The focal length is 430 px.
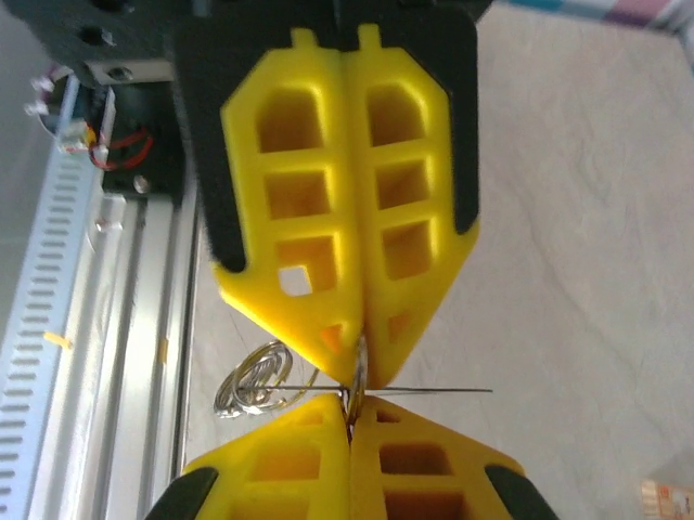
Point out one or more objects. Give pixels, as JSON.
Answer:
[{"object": "keyring", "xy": [256, 382]}]

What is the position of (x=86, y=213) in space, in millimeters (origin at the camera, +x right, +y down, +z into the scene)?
(-225, -42, 373)

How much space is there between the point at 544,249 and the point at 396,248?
43.7 cm

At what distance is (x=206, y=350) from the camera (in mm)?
353

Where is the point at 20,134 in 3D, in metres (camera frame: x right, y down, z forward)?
(-0.295, -0.116, 0.386)

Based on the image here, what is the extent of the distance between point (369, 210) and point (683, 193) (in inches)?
25.71

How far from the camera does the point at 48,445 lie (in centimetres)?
30.7

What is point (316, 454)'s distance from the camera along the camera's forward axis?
70 mm

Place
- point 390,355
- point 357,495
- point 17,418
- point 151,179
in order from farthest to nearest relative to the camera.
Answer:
point 151,179 → point 17,418 → point 390,355 → point 357,495

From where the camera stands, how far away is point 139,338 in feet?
1.136

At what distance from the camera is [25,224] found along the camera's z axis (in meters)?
0.359

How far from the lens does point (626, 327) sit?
453 mm

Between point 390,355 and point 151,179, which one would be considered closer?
point 390,355

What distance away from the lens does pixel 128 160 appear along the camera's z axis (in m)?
0.386

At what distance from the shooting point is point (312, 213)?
7.7 centimetres

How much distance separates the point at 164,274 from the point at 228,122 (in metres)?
0.337

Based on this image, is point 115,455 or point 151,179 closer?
point 115,455

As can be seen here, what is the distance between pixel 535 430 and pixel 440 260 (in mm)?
382
